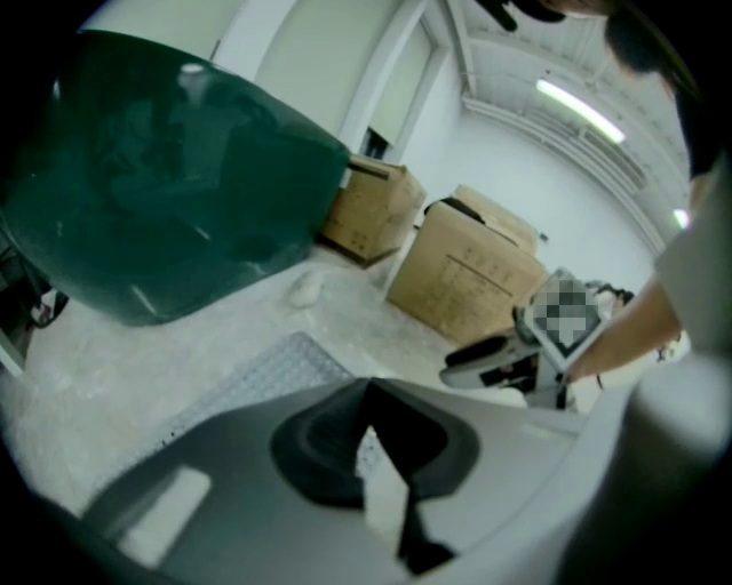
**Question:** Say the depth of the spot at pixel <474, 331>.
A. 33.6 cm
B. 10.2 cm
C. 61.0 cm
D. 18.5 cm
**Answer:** C

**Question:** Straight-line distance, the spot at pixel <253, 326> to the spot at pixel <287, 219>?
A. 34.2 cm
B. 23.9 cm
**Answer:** A

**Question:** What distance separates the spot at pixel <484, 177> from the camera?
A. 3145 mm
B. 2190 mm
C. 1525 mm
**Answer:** B

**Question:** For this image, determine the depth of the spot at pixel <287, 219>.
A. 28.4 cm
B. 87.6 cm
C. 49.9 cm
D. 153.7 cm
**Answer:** C

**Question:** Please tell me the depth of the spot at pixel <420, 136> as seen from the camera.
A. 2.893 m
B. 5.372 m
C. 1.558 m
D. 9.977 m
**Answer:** C

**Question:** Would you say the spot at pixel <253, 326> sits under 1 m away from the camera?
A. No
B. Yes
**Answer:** B

